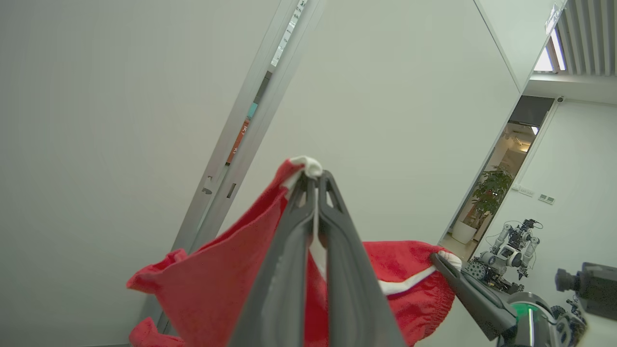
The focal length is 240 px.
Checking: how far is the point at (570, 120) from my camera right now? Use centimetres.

298.2 cm

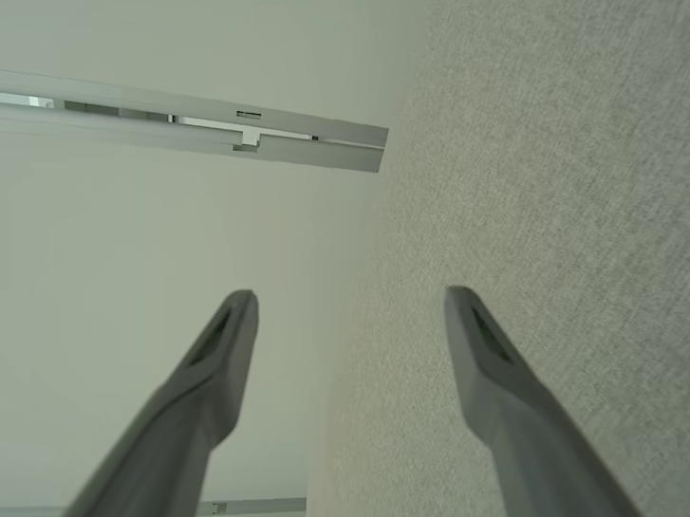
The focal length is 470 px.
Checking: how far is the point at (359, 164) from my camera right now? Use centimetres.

76.3 cm

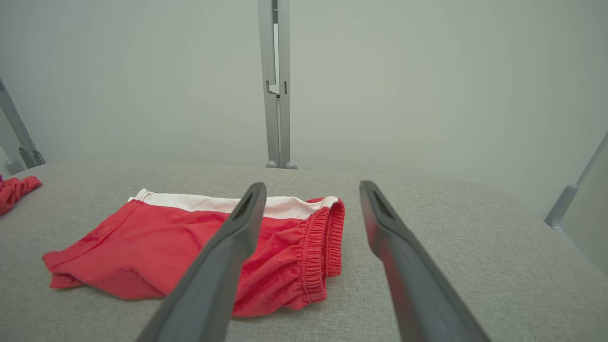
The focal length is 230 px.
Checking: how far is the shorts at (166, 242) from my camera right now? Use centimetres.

25.3 cm

